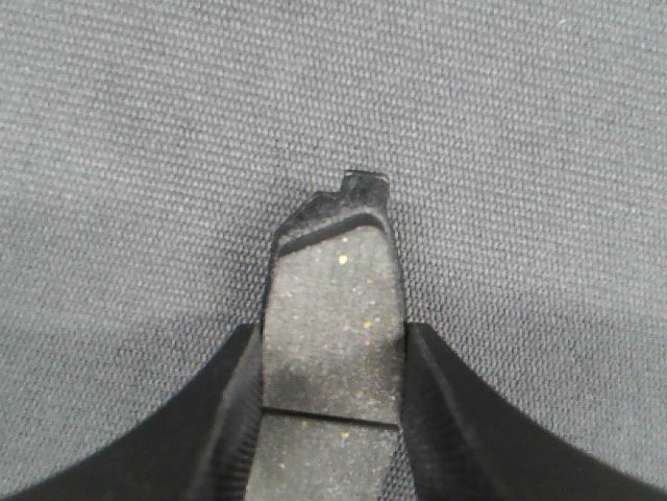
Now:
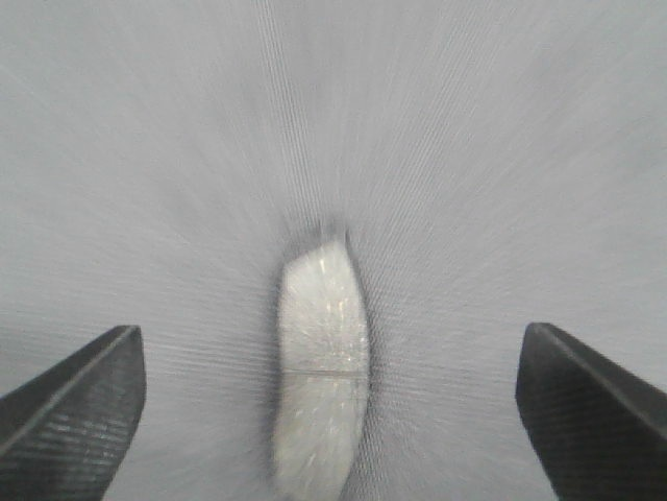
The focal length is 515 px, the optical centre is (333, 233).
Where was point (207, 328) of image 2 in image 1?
[147, 297]
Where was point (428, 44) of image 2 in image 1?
out of view
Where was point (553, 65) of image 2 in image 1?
out of view
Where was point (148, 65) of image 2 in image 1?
out of view
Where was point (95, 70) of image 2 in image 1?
out of view
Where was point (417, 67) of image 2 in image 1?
out of view
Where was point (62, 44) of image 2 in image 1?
out of view
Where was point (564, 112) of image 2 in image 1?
out of view
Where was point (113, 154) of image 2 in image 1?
out of view
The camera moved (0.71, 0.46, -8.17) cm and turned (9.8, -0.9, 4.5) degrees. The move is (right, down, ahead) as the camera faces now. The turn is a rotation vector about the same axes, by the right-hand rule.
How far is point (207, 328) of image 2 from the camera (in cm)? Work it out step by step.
Same point in image 1: (147, 297)
Lens distortion: small
Corrected for the turn = (147, 297) rotated by (-9.8, 0.9, -4.5) degrees = (158, 403)
Shift in y = 403 - 328 = 75 px
Pixels from centre = 403 - 233 = 170 px
Depth = (focal length · move down - pixels from centre · move ahead) / shift = (515 · 0.46 - 170 · (-8.17)) / 75 = (236.9 - (-1388.9)) / 75 = 1625.8 / 75 = 21.7 cm
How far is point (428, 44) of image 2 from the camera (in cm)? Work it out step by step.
Same point in image 1: out of view, so can't triangulate
Depth ≈ 22.3 cm
